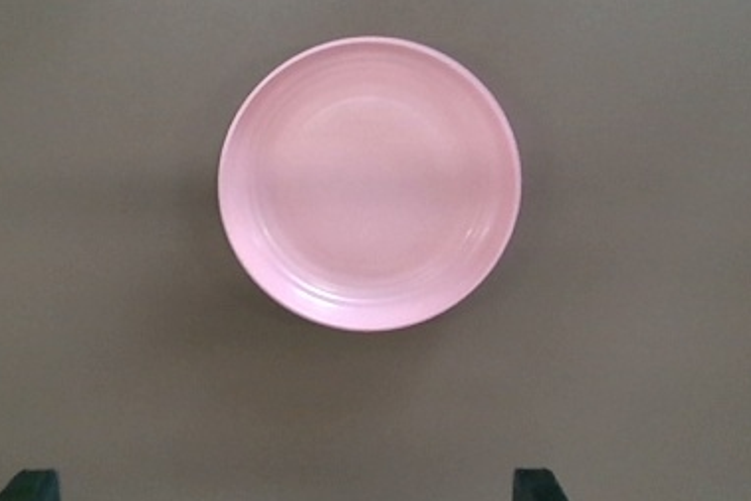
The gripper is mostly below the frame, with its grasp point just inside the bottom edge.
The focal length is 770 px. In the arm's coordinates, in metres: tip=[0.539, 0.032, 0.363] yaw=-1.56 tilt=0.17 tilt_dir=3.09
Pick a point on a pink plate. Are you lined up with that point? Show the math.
Pink plate: at (371, 185)
Spot straight below the gripper: (327, 151)
Gap right in the picture ≈ 0.030 m
Gap up in the picture ≈ -0.023 m
Picture right, in the arm's axes = (cos(yaw), sin(yaw)) = (cos(-1.56), sin(-1.56)) = (0.011, -1.000)
Picture up, in the arm's axes = (-sin(yaw), cos(yaw)) = (1.000, 0.011)
Move = gap right × picture right + gap up × picture up = 0.030 × (0.011, -1.000) + (-0.023) × (1.000, 0.011) = (-0.023, -0.030) m
New position = tip + move = (0.539, 0.032) + (-0.023, -0.030) = (0.516, 0.002) m
Distance to move = √((-0.023)² + (-0.030)²) = 0.038 m
Lined up (within 0.02 m)? 0.038 ≥ 0.02, so no
